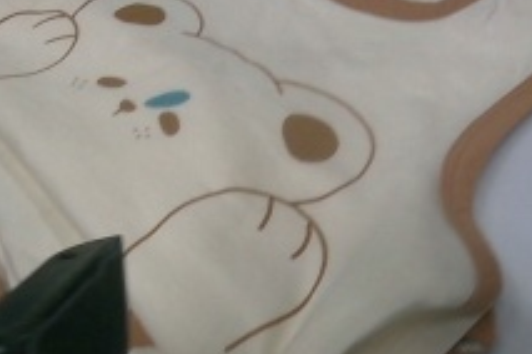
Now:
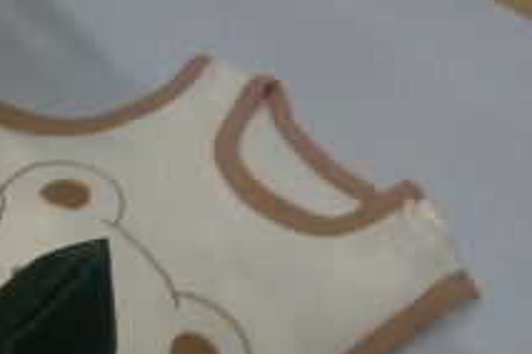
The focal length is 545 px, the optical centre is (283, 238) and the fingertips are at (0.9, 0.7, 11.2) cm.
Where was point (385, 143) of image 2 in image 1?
out of view
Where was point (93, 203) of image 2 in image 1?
[170, 19]
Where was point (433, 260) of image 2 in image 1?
out of view
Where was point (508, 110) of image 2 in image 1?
out of view
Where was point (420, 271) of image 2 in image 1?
out of view
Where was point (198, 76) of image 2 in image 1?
out of view
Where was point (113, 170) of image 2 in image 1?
out of view
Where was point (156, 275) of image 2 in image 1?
[252, 69]
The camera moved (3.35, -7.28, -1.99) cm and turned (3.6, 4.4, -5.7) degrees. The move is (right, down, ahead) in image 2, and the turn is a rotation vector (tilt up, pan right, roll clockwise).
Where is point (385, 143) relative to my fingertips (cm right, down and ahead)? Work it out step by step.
Same point in image 1: out of view, so can't triangulate
Depth by eye ≈ 30.1 cm
Right of the camera = (x − centre x) × depth ÷ focal length = (385 − 283) × 30.1 ÷ 545 = 5.6 cm
Down from the camera = (y − centre y) × depth ÷ focal length = (143 − 238) × 30.1 ÷ 545 = -5.2 cm
From the fingertips = (right, down, depth) − fingertips = (5.6, -5.2, 30.1) − (0.9, 0.7, 11.2) = (4.7, -5.9, 18.9) cm
Would the fingertips close on that exact spot? no
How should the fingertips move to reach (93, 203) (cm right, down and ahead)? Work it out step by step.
Same point in image 1: (170, 19)
Lens distortion: small
Without the rotation = (170, 19) rotated by (-3.6, -4.4, 5.7) degrees = (150, 42)
Disparity in y = 42 − 203 = -161 px
Pixels from centre = 42 − 238 = -196 px
Depth = (focal length × move down − pixels from centre × move ahead) ÷ disparity = (545 × (-7.28) − (-196) × (-1.99)) ÷ (-161) = (-3967.6 − 390.04) ÷ (-161) = -4357.64 ÷ (-161) = 27.1 cm
Right of the camera = (x − centre x) × depth ÷ focal length = (93 − 283) × 27.1 ÷ 545 = -9.4 cm
Down from the camera = (y − centre y) × depth ÷ focal length = (203 − 238) × 27.1 ÷ 545 = -1.7 cm
From the fingertips = (right, down, depth) − fingertips = (-9.4, -1.7, 27.1) − (0.9, 0.7, 11.2) = (-10.3, -2.4, 15.9) cm
Would the fingertips close on that exact spot? no
